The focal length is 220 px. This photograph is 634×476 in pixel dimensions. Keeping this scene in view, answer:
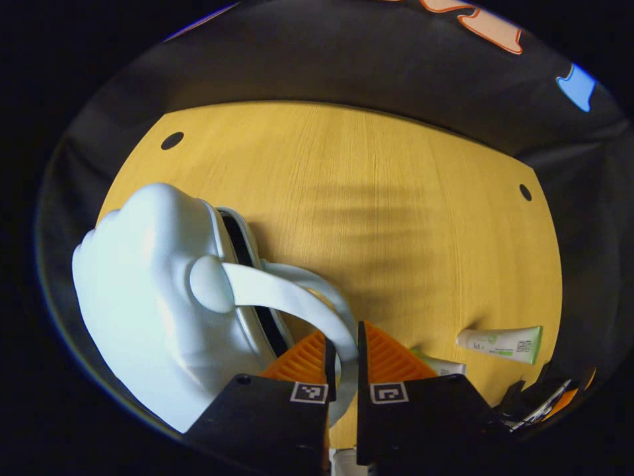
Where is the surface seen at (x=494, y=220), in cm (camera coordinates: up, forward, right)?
(4.5, 33.1, 37.1)

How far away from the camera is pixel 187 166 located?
33.4 centimetres

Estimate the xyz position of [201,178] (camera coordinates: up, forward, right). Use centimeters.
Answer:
(12.0, 32.8, -21.3)

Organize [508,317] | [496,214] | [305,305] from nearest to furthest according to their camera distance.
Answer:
[305,305] → [508,317] → [496,214]

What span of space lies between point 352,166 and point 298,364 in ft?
1.11

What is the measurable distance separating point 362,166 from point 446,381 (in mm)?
357

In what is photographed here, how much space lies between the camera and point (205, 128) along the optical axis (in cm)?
36.2

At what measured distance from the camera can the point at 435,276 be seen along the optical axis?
288 millimetres

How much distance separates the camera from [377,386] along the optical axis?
6.1 cm

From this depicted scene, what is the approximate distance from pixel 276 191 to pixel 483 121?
48.7 cm

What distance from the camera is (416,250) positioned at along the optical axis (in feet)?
0.98

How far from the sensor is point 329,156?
13.65 inches

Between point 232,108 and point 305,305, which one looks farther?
point 232,108

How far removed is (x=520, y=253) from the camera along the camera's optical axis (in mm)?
307

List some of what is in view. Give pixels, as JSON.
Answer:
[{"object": "pale blue hard-shell suitcase", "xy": [145, 311]}]

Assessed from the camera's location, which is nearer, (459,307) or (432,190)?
(459,307)

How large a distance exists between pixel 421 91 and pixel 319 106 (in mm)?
222

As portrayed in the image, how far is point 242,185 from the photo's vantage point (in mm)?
325
